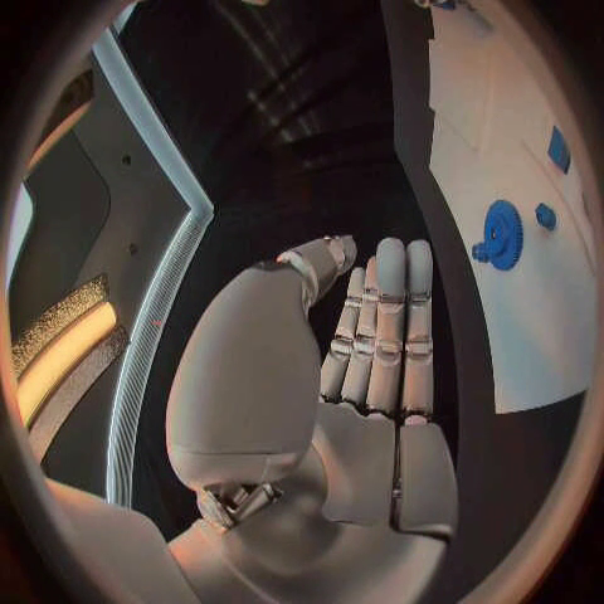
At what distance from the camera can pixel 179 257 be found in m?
1.341

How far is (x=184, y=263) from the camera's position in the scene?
54.02 inches
